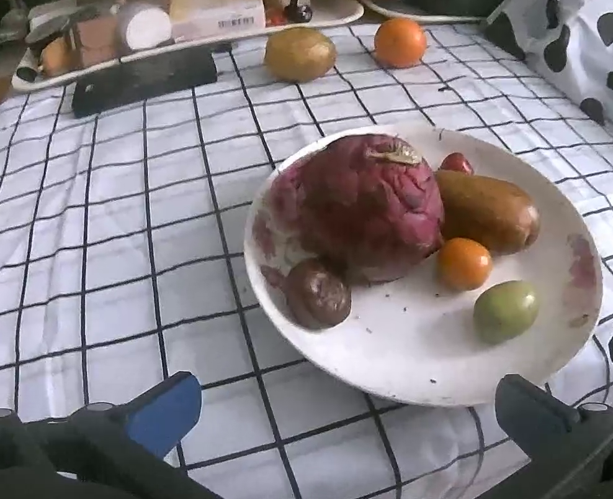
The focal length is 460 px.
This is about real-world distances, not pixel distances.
- So how far is the spot at (84, 14) from the spot at (581, 397)?
- 57.6 centimetres.
- The spot at (192, 135) is how far from the camera?
- 36.2 centimetres.
- Estimate the distance from the camera to the spot at (84, 14).
- 43.0 centimetres.
- Report the depth value at the spot at (433, 109).
- 38.3 centimetres.
- How far back from the lens is the spot at (244, 385)?
- 22.0 centimetres.
